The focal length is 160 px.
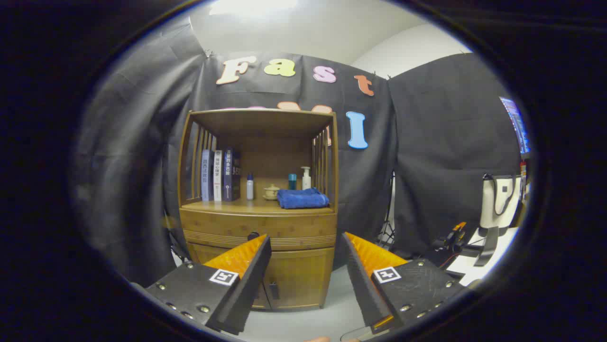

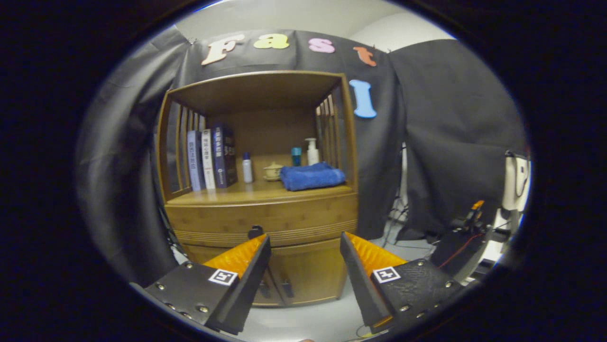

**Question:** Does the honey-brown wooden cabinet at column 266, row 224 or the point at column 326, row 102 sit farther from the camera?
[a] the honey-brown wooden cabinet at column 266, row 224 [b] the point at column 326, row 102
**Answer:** b

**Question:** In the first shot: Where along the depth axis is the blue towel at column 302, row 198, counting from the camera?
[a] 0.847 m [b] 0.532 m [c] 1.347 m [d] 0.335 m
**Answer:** b

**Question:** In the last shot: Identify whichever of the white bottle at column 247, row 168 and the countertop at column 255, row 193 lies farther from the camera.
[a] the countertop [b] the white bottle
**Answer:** b

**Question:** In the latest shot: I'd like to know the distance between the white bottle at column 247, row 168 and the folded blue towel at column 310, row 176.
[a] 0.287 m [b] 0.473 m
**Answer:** a

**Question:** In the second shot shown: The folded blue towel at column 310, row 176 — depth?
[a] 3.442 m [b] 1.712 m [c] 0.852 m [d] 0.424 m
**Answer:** d

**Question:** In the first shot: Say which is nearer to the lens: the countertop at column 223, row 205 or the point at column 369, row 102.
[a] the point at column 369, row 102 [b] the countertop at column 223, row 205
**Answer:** b

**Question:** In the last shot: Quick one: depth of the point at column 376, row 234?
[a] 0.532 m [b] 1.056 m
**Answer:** b

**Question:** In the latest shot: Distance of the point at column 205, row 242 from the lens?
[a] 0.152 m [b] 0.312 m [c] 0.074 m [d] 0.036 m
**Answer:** b

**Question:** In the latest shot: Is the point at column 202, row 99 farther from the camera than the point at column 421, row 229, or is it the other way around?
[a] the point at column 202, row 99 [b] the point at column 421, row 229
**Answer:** b

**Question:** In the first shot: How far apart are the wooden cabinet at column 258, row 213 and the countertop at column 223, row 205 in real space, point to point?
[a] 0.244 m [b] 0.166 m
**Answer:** b

